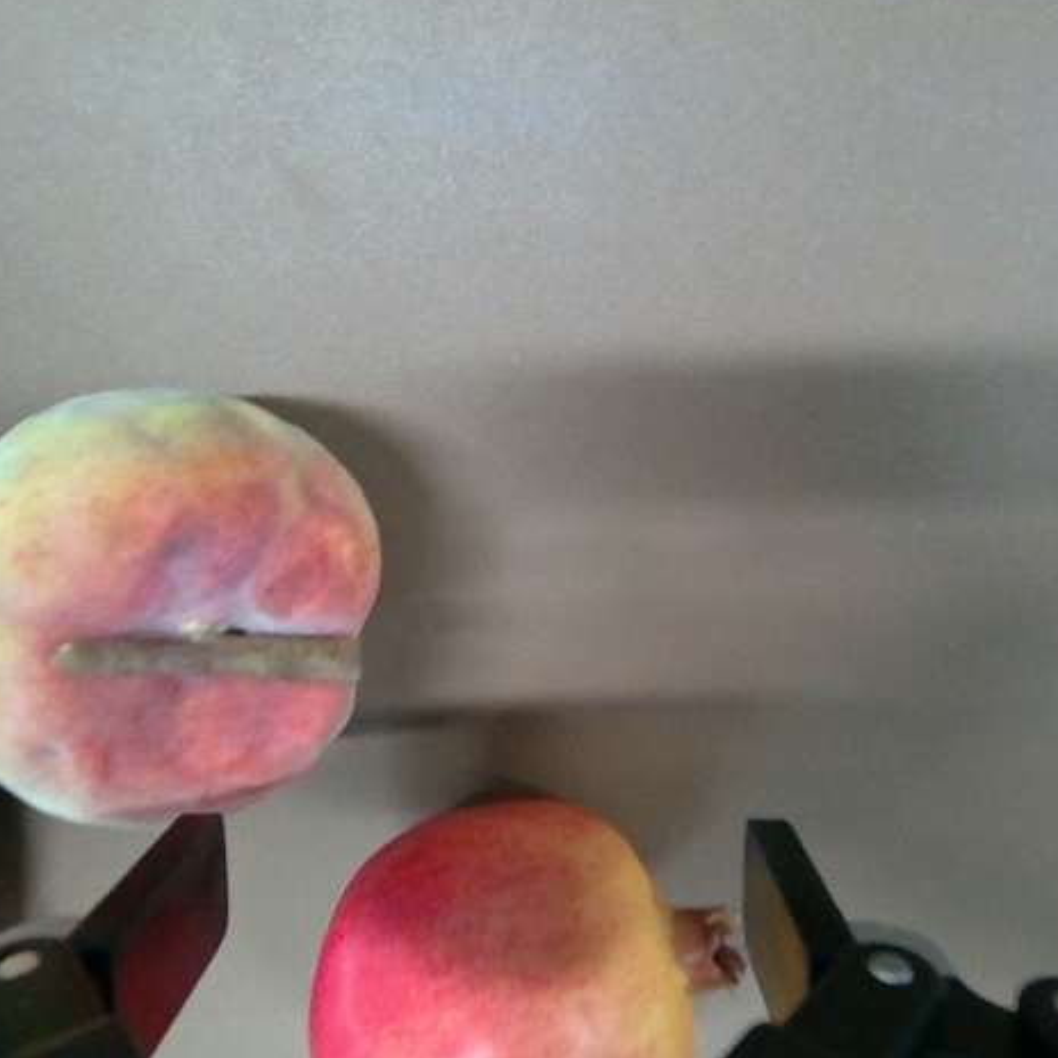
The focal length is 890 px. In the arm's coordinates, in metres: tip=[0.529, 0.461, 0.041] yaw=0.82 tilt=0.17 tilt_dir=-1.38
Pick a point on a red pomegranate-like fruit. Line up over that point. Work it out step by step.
Red pomegranate-like fruit: pixel (505, 951)
Going straight down, the gripper lands at: (494, 840)
Offset right in the image ≈ 0.005 m
Offset up in the image ≈ -0.008 m
Image right, in the arm's axes = (cos(yaw), sin(yaw)) = (cos(0.82), sin(0.82)) = (0.682, 0.731)
Image up, in the arm's axes = (-sin(yaw), cos(yaw)) = (-0.731, 0.682)
Move = offset right × image right + offset up × image up = 0.005 × (0.682, 0.731) + (-0.008) × (-0.731, 0.682) = (0.009, -0.002) m
Target = tip + move = (0.529, 0.461) + (0.009, -0.002) = (0.538, 0.459) m
Distance to move = √(0.009² + (-0.002)²) = 0.009 m
Lined up before the move (within 0.02 m)? 0.009 < 0.02, so yes
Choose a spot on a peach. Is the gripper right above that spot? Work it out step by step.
Peach: pixel (156, 609)
Going straight down, the gripper lands at: (494, 840)
Offset right in the image ≈ -0.048 m
Offset up in the image ≈ 0.051 m
Image right, in the arm's axes = (cos(yaw), sin(yaw)) = (cos(0.82), sin(0.82)) = (0.682, 0.731)
Image up, in the arm's axes = (-sin(yaw), cos(yaw)) = (-0.731, 0.682)
Move = offset right × image right + offset up × image up = -0.048 × (0.682, 0.731) + 0.051 × (-0.731, 0.682) = (-0.070, 0.000) m
Target = tip + move = (0.529, 0.461) + (-0.070, 0.000) = (0.459, 0.461) m
Distance to move = √((-0.070)² + 0.000²) = 0.070 m
Lined up (within 0.02 m)? 0.070 ≥ 0.02, so no
